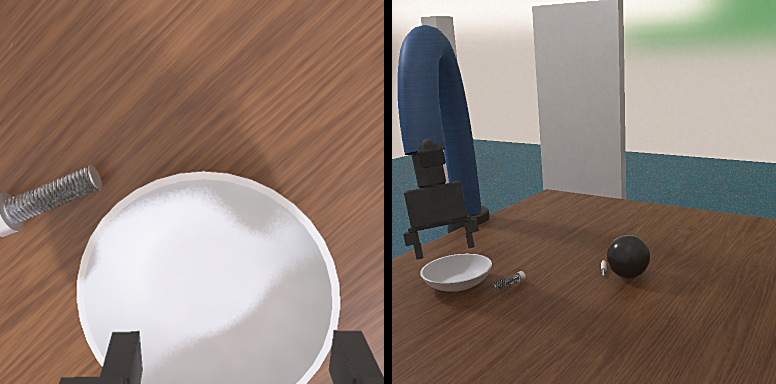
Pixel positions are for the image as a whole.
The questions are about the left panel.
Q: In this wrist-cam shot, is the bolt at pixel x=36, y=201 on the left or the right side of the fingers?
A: left
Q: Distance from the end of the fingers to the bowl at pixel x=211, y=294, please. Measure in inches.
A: 1.9 in
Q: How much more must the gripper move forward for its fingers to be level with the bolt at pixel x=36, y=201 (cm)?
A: 5.3 cm
